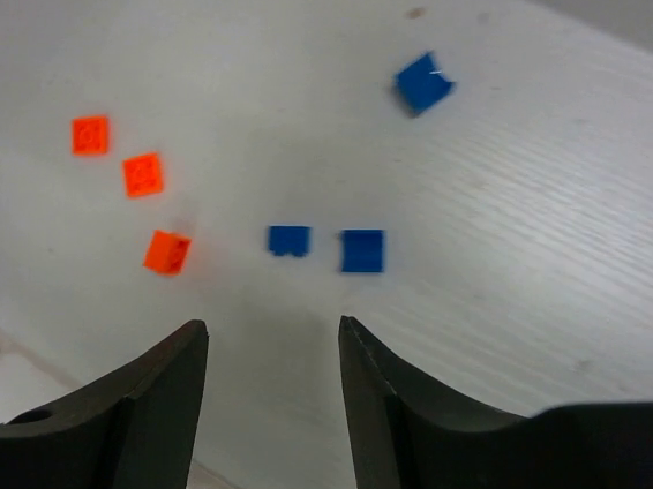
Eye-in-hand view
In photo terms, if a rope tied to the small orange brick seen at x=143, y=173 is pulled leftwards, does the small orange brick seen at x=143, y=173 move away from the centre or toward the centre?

Away from the centre.

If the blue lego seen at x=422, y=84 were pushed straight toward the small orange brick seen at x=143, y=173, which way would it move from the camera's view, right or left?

Left.

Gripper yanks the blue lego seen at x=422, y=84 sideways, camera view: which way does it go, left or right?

Left.

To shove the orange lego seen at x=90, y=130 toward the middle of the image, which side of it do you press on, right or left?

Left.

